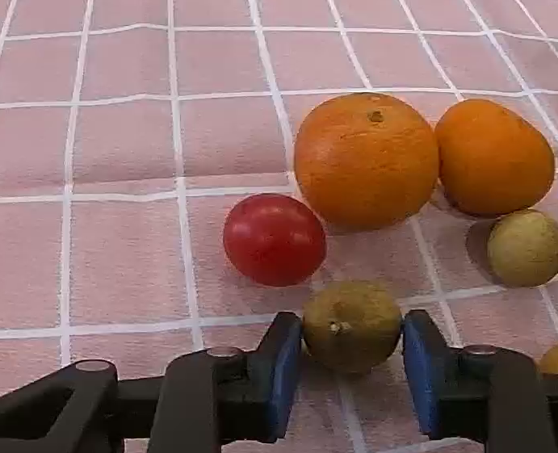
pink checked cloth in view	yes
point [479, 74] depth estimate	257 mm
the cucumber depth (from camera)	cucumber not visible
